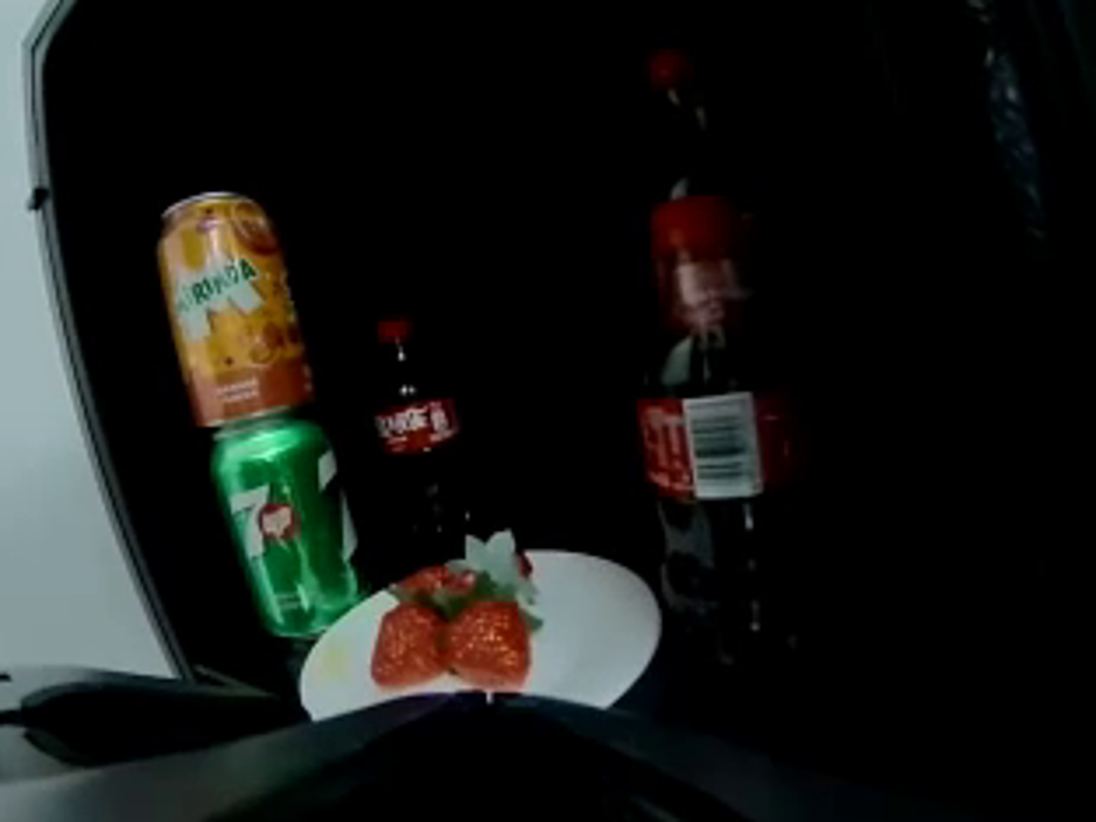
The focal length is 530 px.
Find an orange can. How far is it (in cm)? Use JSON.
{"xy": [222, 260], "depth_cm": 22.2}
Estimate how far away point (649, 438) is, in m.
0.17
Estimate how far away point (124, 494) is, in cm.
23.5
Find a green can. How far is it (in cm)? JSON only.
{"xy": [285, 508], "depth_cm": 24.5}
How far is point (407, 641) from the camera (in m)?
0.20
